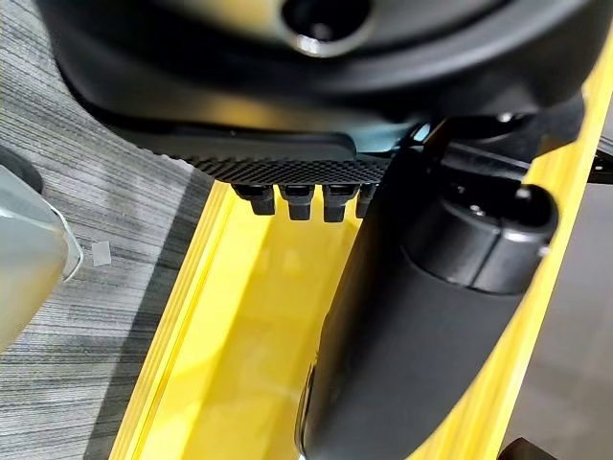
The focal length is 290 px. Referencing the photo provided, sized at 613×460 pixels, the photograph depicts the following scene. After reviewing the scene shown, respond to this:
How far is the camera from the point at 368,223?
69 mm

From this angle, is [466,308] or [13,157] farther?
[13,157]

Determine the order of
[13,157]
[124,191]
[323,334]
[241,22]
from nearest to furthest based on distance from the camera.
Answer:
[241,22]
[323,334]
[13,157]
[124,191]

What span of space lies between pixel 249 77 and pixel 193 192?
1.973ft

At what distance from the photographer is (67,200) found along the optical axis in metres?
0.456

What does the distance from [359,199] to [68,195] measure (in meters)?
0.508

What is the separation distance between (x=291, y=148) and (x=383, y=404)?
0.230ft

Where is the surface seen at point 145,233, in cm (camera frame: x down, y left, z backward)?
(-1.8, 32.7, -54.5)

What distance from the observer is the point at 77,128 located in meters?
0.447

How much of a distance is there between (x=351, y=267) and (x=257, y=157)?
37 mm

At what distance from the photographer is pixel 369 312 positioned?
0.223 feet

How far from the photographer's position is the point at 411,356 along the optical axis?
0.224ft

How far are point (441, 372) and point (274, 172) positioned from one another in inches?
2.87

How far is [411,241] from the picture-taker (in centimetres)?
5.7

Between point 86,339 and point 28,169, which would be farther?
point 86,339

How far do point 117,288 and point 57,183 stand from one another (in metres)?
0.198

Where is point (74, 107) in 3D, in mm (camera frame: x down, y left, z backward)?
(-207, 374, -440)

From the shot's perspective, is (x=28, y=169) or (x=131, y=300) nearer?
(x=28, y=169)

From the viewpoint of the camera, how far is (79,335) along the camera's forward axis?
50.5 centimetres

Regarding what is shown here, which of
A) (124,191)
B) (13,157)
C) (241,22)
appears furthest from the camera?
(124,191)

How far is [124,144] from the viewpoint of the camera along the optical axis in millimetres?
491

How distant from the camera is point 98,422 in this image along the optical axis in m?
0.558

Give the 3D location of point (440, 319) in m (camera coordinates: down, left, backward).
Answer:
(0.016, -0.026, -0.062)
